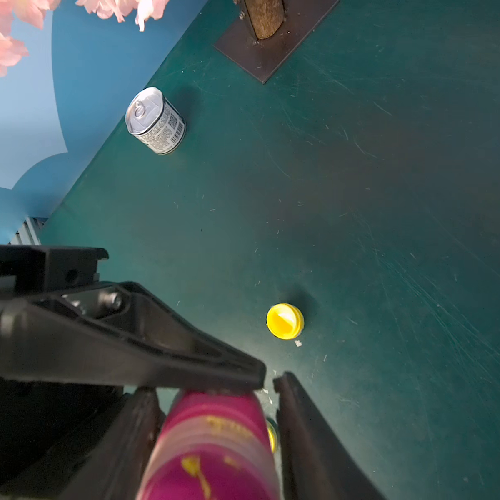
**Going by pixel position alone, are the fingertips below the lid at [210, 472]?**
no

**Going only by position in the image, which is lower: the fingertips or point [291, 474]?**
point [291, 474]

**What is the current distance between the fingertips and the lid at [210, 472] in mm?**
26 mm

